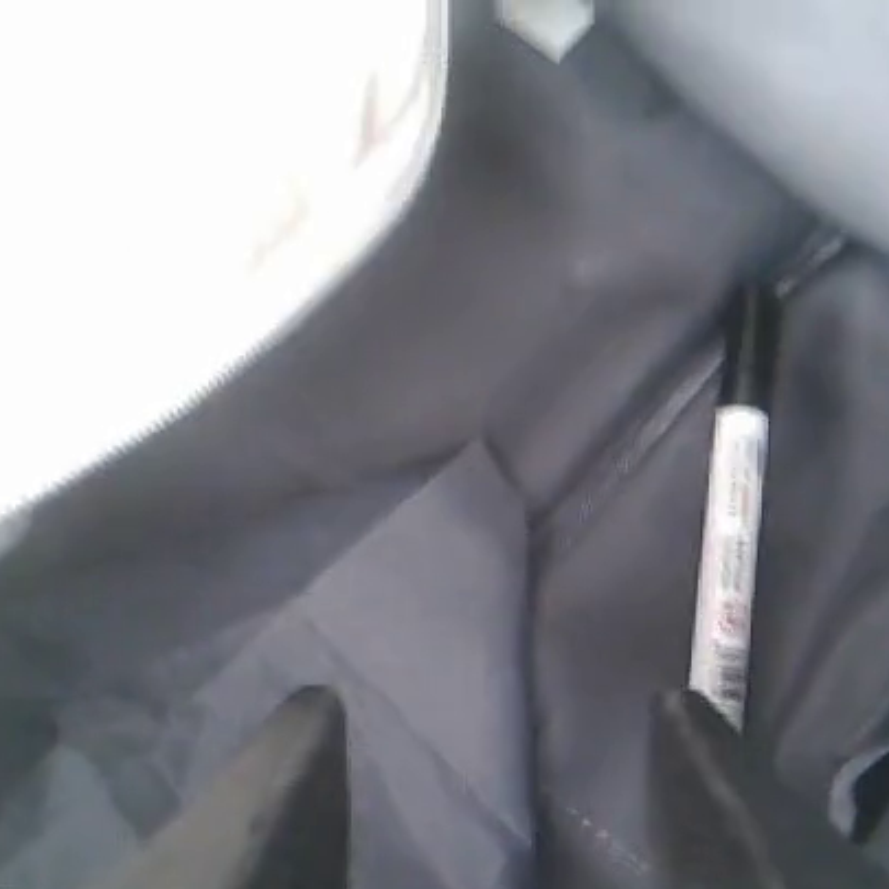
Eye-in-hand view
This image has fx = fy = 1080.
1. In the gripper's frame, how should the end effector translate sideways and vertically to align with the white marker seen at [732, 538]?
You'd move 2.2 in to the right and 1.2 in down.
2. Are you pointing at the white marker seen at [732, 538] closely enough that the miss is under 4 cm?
nope
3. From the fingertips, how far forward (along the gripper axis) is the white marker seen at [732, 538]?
Estimated 5.2 in.
